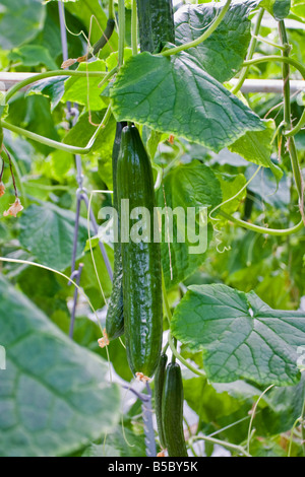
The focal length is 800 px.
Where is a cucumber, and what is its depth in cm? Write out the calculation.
Pixel: (139, 258)
Edge pixels: (131, 126), (145, 376)
Size in pixels = sqrt((145 - 131)**2 + (376 - 126)**2) = 250 px
Physical size ~ 29.8 cm
Depth = focal length * physical size / size in pixels = 800 * 29.8 / 250 = 95.4 cm
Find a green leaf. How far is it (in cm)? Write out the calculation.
Pixel: (179, 101)
Edge pixels: (118, 77), (262, 128)
Size in pixels = sqrt((262 - 118)**2 + (128 - 77)**2) = 153 px
Physical size ~ 17.1 cm
Depth = focal length * physical size / size in pixels = 800 * 17.1 / 153 = 89.4 cm
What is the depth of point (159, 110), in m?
0.887
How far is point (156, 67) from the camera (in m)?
0.910
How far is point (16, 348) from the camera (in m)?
0.562
